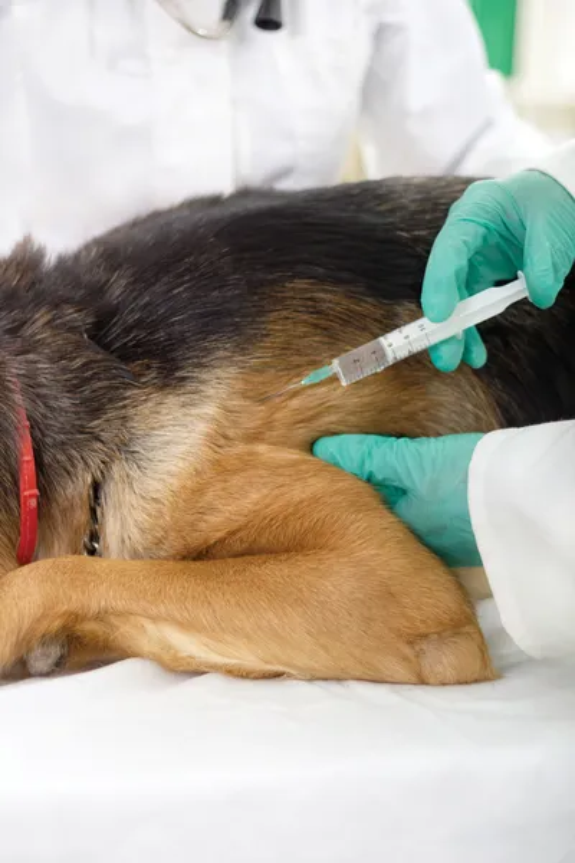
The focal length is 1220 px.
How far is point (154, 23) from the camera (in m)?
0.79
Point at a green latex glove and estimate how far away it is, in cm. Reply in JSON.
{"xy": [417, 485], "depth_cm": 65.6}
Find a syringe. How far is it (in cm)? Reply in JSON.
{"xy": [416, 337], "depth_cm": 64.9}
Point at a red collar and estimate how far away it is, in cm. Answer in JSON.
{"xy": [26, 488], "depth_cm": 63.2}
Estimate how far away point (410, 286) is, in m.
0.69
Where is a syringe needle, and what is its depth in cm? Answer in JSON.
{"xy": [304, 381], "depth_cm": 65.6}
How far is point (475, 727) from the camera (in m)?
0.55
